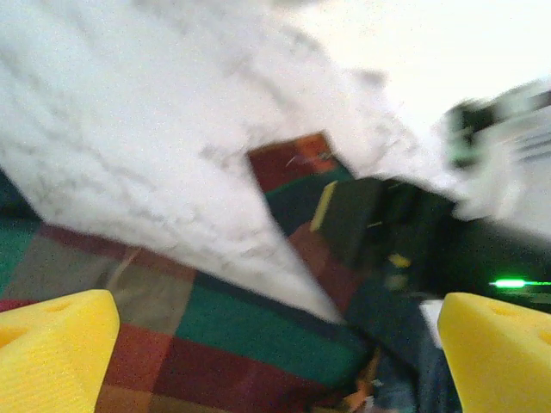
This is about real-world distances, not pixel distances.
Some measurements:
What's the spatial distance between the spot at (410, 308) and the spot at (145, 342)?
27.2 cm

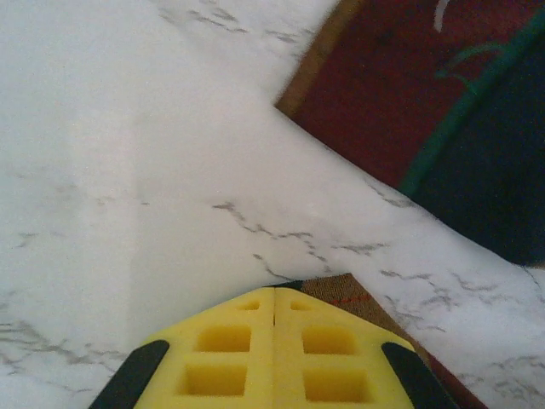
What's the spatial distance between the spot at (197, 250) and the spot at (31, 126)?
5.2 cm

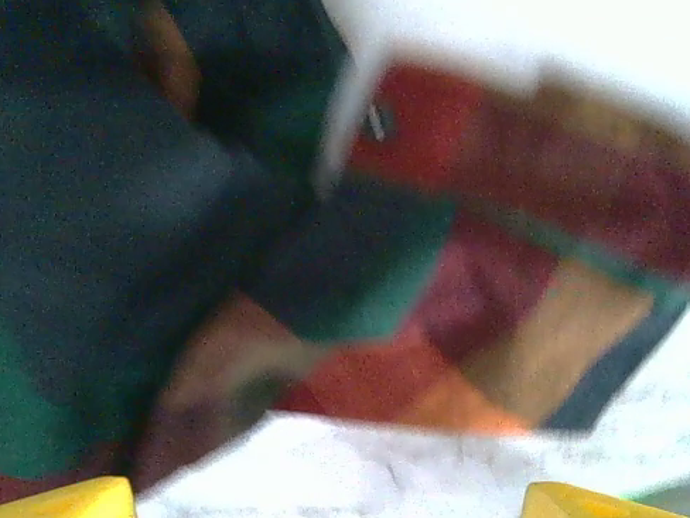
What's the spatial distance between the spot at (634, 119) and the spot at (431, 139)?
6.0 cm

